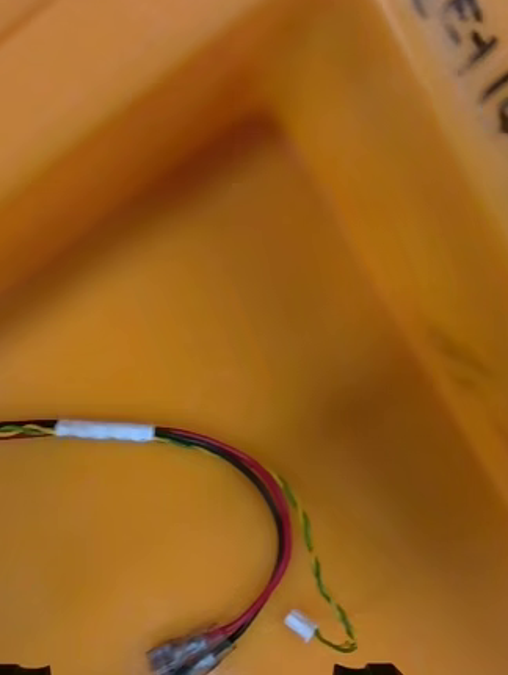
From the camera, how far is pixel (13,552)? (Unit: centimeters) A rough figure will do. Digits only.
16
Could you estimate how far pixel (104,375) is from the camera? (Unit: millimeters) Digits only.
153
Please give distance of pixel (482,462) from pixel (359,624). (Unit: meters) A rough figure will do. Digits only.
0.06
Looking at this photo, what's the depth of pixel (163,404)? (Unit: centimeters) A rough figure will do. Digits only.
16
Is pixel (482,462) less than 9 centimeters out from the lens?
No.
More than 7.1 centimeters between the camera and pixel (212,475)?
Yes.
